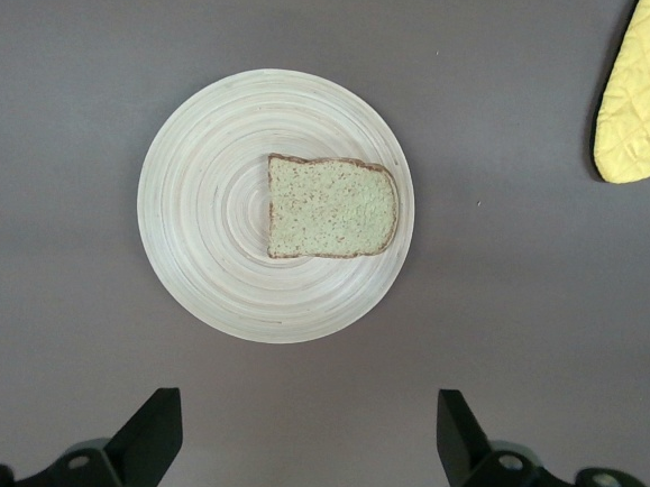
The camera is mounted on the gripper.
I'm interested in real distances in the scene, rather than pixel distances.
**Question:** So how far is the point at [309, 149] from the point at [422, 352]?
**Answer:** About 300 mm.

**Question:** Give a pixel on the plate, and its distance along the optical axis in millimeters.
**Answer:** [198, 200], 491 mm

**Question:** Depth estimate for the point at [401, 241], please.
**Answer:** Roughly 495 mm.

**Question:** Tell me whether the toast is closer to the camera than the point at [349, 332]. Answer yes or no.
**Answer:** Yes.

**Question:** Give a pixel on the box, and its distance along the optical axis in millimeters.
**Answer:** I can't tell, because I don't see any box.

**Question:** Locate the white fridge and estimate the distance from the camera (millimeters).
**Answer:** The camera can't see the white fridge from here.

